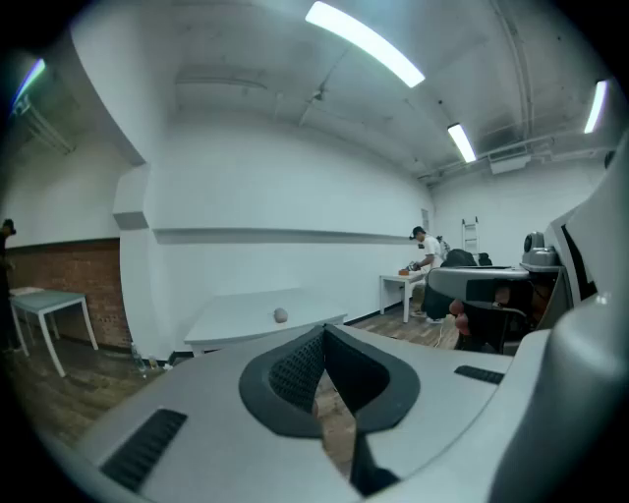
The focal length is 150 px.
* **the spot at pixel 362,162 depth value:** 8.1 ft.
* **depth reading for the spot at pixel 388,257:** 9.5 ft.
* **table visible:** YES.
